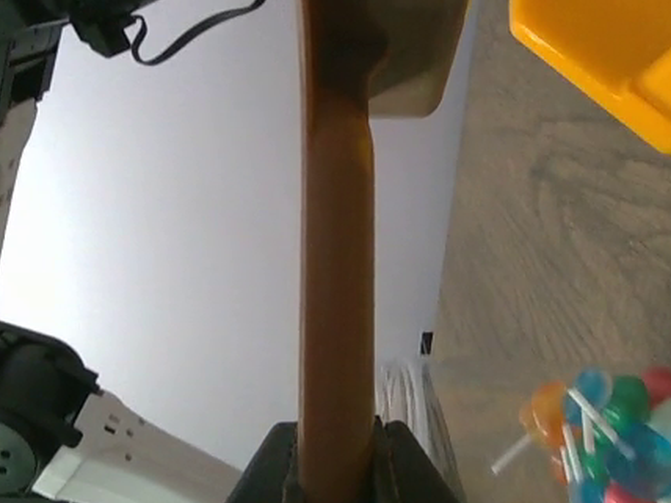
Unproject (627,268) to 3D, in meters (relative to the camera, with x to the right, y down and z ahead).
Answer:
(0.130, 0.008, 0.272)

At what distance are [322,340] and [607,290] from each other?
0.818 feet

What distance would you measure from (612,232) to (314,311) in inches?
9.80

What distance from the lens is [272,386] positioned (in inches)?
31.26

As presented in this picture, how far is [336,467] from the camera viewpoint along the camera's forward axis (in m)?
0.074

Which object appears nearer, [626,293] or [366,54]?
[366,54]

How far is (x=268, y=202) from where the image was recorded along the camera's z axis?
2.242 feet

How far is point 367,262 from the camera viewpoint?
3.14 inches

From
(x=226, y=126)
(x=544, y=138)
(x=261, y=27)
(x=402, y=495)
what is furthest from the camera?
(x=226, y=126)

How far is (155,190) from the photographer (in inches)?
26.44

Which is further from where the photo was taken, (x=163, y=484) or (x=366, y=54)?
(x=163, y=484)

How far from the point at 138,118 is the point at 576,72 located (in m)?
0.537

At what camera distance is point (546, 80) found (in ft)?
1.235

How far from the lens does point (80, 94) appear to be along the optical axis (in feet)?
2.052

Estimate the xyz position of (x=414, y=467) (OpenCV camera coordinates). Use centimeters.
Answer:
(1.0, 2.6, 7.5)

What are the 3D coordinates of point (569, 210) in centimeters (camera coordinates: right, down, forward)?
(12.8, -2.2, 33.5)

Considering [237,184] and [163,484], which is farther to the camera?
[237,184]

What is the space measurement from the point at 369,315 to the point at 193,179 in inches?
24.29

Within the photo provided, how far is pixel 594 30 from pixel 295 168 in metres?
0.497

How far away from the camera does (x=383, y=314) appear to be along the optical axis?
29.68 inches

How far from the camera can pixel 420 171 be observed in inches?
26.48

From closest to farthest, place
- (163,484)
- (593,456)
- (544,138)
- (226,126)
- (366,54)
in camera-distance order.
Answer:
(366,54) < (593,456) < (544,138) < (163,484) < (226,126)

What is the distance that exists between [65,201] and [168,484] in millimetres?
375
